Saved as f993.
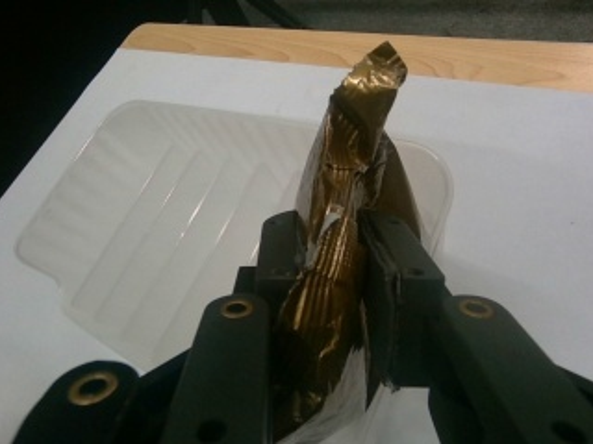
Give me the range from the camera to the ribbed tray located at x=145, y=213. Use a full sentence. Seen from the camera, the ribbed tray located at x=145, y=213 lies at a depth of 273 mm.
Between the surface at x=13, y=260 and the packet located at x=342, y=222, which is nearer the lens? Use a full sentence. Weighing the packet located at x=342, y=222 against the surface at x=13, y=260 for camera distance, the nearer is the packet located at x=342, y=222.
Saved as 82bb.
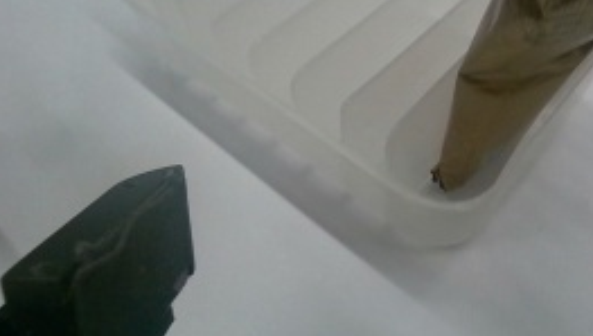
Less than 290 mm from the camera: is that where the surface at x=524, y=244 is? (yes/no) Yes
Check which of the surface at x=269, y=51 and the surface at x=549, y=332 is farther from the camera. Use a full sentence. Of the surface at x=269, y=51 and the surface at x=549, y=332, the one sitting further away is the surface at x=269, y=51.
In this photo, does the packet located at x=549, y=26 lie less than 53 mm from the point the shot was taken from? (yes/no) No
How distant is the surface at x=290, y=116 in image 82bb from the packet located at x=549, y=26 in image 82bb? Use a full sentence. In the real scene, the packet located at x=549, y=26 in image 82bb and the surface at x=290, y=116 in image 82bb are separated by 108 mm, point to point.
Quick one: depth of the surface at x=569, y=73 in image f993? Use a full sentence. Along the camera's viewing axis, the surface at x=569, y=73 in image f993 is 284 mm out.
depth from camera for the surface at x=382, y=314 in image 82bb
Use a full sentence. The surface at x=382, y=314 in image 82bb has a depth from the camera of 197 mm.
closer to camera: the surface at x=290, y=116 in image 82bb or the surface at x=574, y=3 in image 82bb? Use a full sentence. Of the surface at x=290, y=116 in image 82bb and the surface at x=574, y=3 in image 82bb, the camera is closer to the surface at x=574, y=3 in image 82bb.
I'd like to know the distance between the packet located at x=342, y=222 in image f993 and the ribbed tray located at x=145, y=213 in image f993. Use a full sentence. A straight line from the packet located at x=342, y=222 in image f993 to the ribbed tray located at x=145, y=213 in image f993 would be 219 mm long.
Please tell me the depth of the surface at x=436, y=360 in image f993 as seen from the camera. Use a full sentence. The camera sees the surface at x=436, y=360 in image f993 at a depth of 72 mm.
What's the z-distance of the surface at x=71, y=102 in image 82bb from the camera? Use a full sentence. The camera is separated from the surface at x=71, y=102 in image 82bb by 295 mm.
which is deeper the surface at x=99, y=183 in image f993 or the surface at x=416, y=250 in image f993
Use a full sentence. When the surface at x=99, y=183 in image f993 and the surface at x=416, y=250 in image f993 are compared by camera distance, the farther is the surface at x=99, y=183 in image f993.
